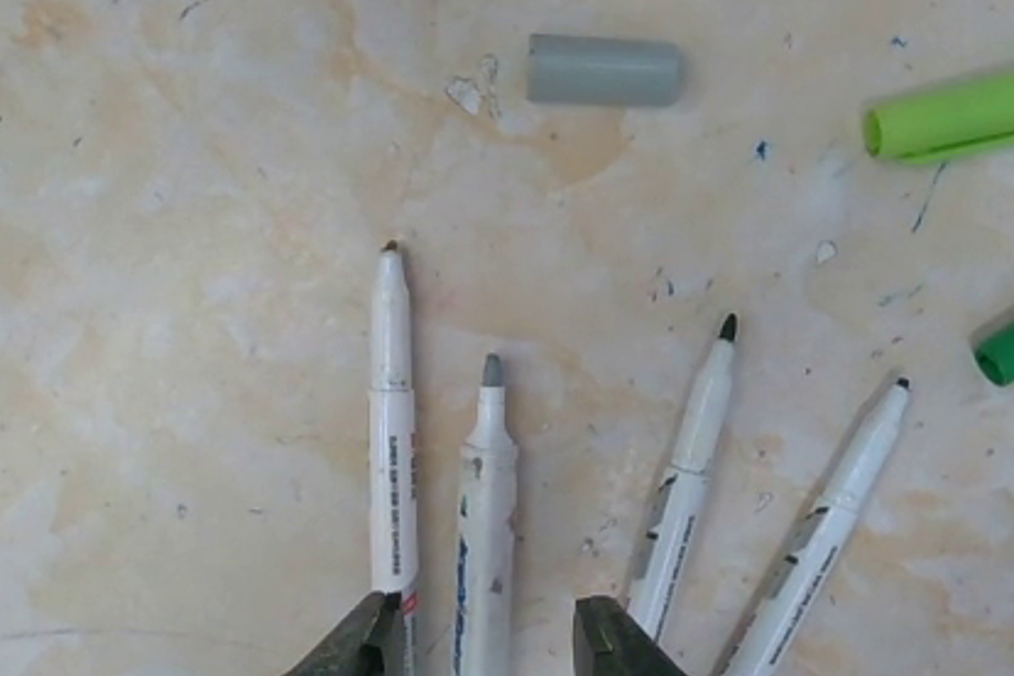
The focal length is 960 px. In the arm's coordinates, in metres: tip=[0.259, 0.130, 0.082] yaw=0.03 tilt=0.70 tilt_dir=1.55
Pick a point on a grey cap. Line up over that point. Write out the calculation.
Grey cap: pixel (633, 74)
Spot straight below the gripper: (485, 519)
Offset right in the picture ~ 0.030 m
Offset up in the picture ~ 0.092 m
Picture right, in the arm's axes = (cos(yaw), sin(yaw)) = (cos(0.03), sin(0.03)) = (1.000, 0.030)
Picture up, in the arm's axes = (-sin(yaw), cos(yaw)) = (-0.030, 1.000)
Move = offset right * picture right + offset up * picture up = 0.030 * (1.000, 0.030) + 0.092 * (-0.030, 1.000) = (0.027, 0.093) m
New position = tip + move = (0.259, 0.130) + (0.027, 0.093) = (0.286, 0.223) m
Distance to move = sqrt(0.027**2 + 0.093**2) = 0.097 m
Lined up to begin with (within 0.02 m)? 0.097 >= 0.02, so no
